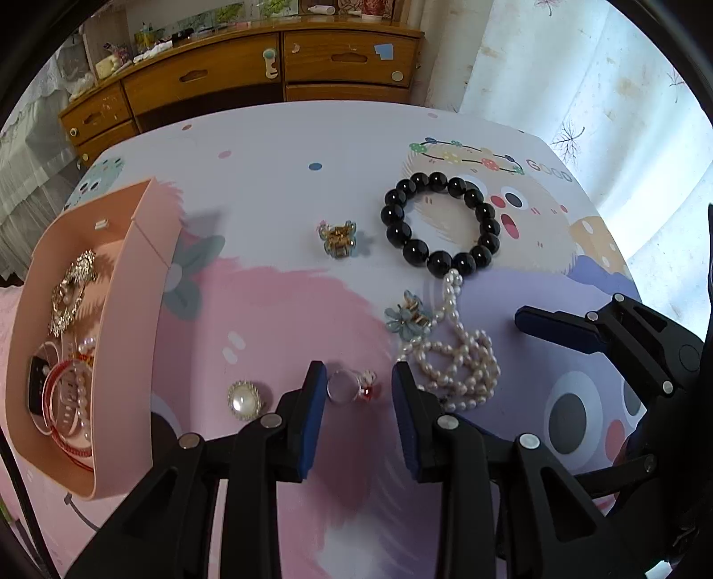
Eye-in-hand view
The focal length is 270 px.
Q1. Guess how far the cartoon-print mat at <276, 312> is from the lens. (in mm)
A1. 142

Q2. How much farther into the scene does the surface at <563, 233> lie than the pink box at <129, 339> in mm?
A2. 93

Q3. Determine whether the pearl brooch at <244, 400> or the surface at <191, 95> is closer to the camera.
A3. pearl brooch at <244, 400>

Q4. Is it more than 100 millimeters from the camera to the surface at <465, 438>? Yes or no?
A4. No.

Q5. distance from the pink box at <129, 339> to the cartoon-print mat at <276, 312> in mm?
A5. 83

Q6. which one closer to camera, the surface at <317, 260> or the surface at <333, 437>?
A6. surface at <333, 437>

